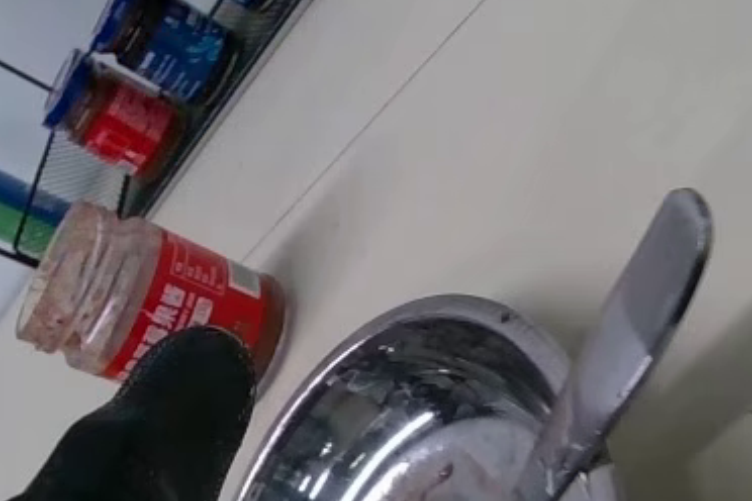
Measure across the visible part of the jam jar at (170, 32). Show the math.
Physical span ≈ 5.3 cm
Endpoints: (143, 77), (187, 7)
Apparent span = √((187 − 143)² + (77 − 7)²) = 83 px
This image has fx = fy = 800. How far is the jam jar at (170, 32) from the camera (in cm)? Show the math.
Distance from the camera = focal length × physical span / apparent span = 800 × 5.3 / 83 = 51.1 cm
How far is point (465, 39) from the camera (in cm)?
27.8
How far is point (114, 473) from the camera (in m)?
0.069
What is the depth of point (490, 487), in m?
0.172
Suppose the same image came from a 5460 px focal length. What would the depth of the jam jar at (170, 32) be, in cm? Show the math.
Distance from the camera = focal length × physical span / apparent span = 5460 × 5.3 / 83 = 348.7 cm
